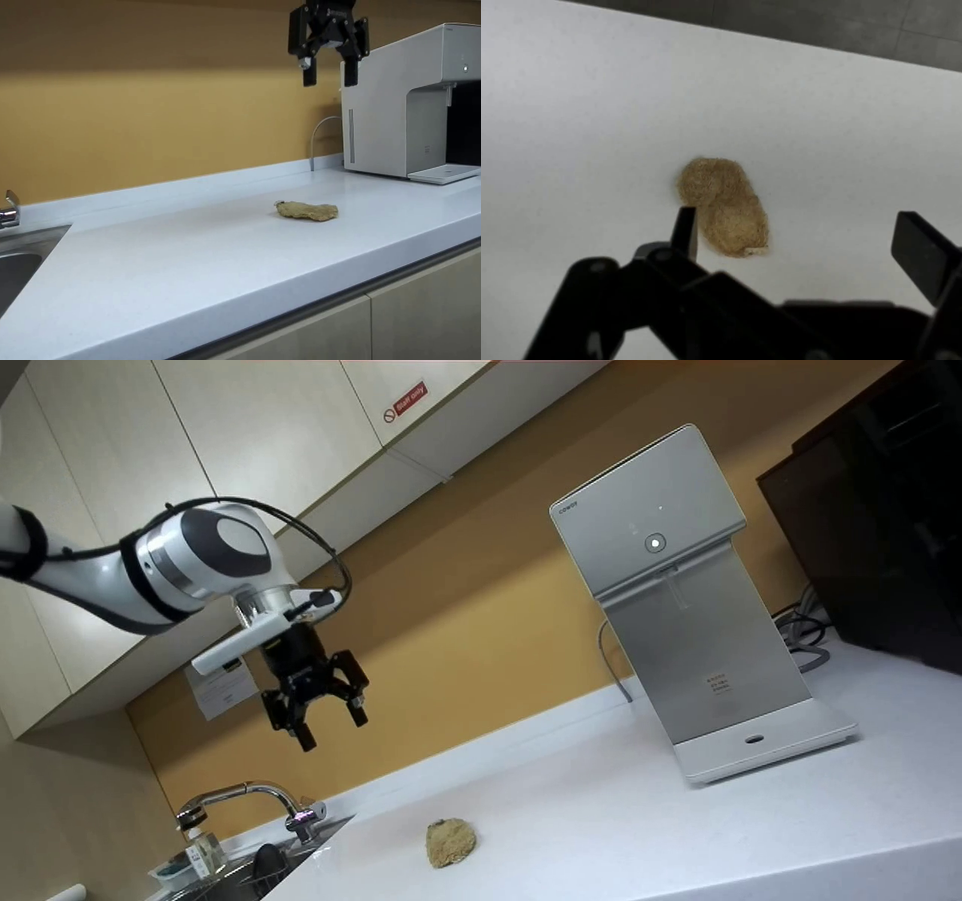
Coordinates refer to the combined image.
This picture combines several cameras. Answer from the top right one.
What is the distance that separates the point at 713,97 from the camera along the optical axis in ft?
1.262

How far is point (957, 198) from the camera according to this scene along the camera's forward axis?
0.430 m

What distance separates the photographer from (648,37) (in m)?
0.363

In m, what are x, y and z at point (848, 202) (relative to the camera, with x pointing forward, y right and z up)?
(0.429, 0.150, -0.026)

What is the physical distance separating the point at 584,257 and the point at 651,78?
0.765 feet

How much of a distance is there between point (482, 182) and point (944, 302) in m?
0.461

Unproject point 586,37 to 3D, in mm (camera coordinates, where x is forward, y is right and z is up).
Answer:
(363, -132, 140)

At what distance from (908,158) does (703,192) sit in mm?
234

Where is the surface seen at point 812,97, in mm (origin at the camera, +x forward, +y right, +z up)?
(385, 96, 87)

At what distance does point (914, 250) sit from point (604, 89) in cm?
33.2

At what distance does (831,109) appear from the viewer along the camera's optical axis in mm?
390

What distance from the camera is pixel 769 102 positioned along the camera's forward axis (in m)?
0.387

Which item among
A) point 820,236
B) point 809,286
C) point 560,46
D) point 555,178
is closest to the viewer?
point 560,46

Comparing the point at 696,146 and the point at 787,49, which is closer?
the point at 787,49

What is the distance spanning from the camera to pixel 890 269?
46.8 centimetres

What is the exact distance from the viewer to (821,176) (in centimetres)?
41.7

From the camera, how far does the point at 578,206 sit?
1.407ft

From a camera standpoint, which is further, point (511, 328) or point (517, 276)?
point (511, 328)

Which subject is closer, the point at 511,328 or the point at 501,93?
the point at 501,93

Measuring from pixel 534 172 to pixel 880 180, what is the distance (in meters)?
0.391

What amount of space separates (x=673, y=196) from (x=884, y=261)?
27.8 centimetres

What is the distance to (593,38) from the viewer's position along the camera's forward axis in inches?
14.31

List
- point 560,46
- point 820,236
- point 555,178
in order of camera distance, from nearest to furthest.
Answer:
point 560,46 → point 555,178 → point 820,236
